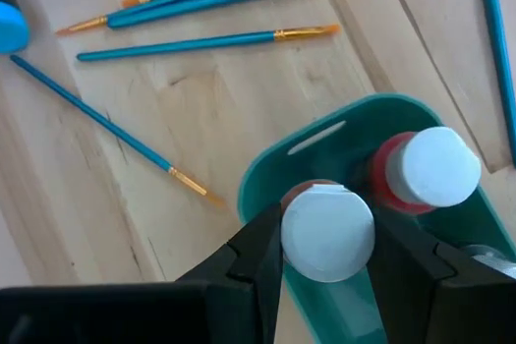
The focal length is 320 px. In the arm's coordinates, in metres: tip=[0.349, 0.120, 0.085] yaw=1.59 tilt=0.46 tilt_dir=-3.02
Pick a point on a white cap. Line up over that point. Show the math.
White cap: pixel (328, 234)
Going straight down, the gripper lands at: (330, 218)
Error right in the image ≈ -0.001 m
Error up in the image ≈ -0.003 m
Image right, in the arm's axes = (cos(yaw), sin(yaw)) = (cos(1.59), sin(1.59)) = (-0.019, 1.000)
Image up, in the arm's axes = (-sin(yaw), cos(yaw)) = (-1.000, -0.019)
Move = error right × image right + error up × image up = -0.001 × (-0.019, 1.000) + (-0.003) × (-1.000, -0.019) = (0.003, -0.001) m
Goal = tip + move = (0.349, 0.120) + (0.003, -0.001) = (0.352, 0.119) m
Length of the move = √(0.003² + (-0.001)²) = 0.003 m
Lined up before the move (within 0.02 m)? 0.003 < 0.02, so yes
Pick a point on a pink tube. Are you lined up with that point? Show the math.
Pink tube: pixel (433, 167)
Going straight down, the gripper lands at: (330, 218)
Error right in the image ≈ 0.033 m
Error up in the image ≈ 0.017 m
Image right, in the arm's axes = (cos(yaw), sin(yaw)) = (cos(1.59), sin(1.59)) = (-0.019, 1.000)
Image up, in the arm's axes = (-sin(yaw), cos(yaw)) = (-1.000, -0.019)
Move = error right × image right + error up × image up = 0.033 × (-0.019, 1.000) + 0.017 × (-1.000, -0.019) = (-0.018, 0.033) m
Goal = tip + move = (0.349, 0.120) + (-0.018, 0.033) = (0.331, 0.153) m
Length of the move = √((-0.018)² + 0.033²) = 0.038 m
Lined up (within 0.02 m)? 0.038 ≥ 0.02, so no
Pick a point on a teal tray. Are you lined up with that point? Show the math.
Teal tray: pixel (280, 158)
Going straight down, the gripper lands at: (330, 218)
Error right in the image ≈ -0.022 m
Error up in the image ≈ 0.026 m
Image right, in the arm's axes = (cos(yaw), sin(yaw)) = (cos(1.59), sin(1.59)) = (-0.019, 1.000)
Image up, in the arm's axes = (-sin(yaw), cos(yaw)) = (-1.000, -0.019)
Move = error right × image right + error up × image up = -0.022 × (-0.019, 1.000) + 0.026 × (-1.000, -0.019) = (-0.026, -0.022) m
Goal = tip + move = (0.349, 0.120) + (-0.026, -0.022) = (0.323, 0.098) m
Length of the move = √((-0.026)² + (-0.022)²) = 0.034 m
Lined up (within 0.02 m)? 0.034 ≥ 0.02, so no
